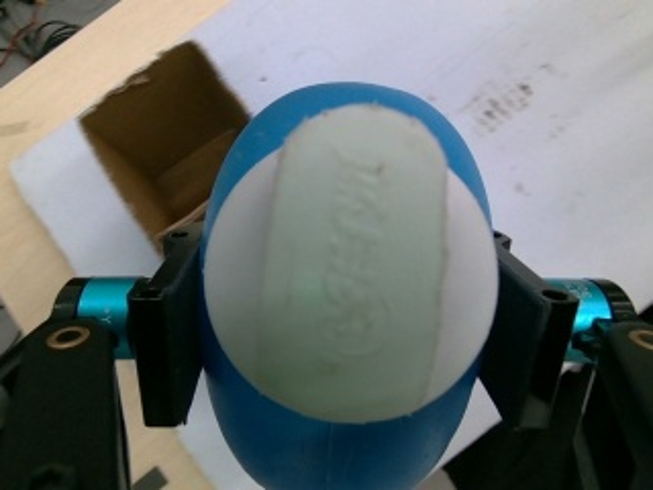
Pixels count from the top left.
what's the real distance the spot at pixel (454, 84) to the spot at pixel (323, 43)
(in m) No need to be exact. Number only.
0.14
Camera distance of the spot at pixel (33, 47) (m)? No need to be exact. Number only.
1.14
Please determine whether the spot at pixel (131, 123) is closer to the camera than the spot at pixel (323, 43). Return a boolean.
True
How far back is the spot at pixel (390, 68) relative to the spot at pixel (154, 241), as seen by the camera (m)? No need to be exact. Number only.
0.19
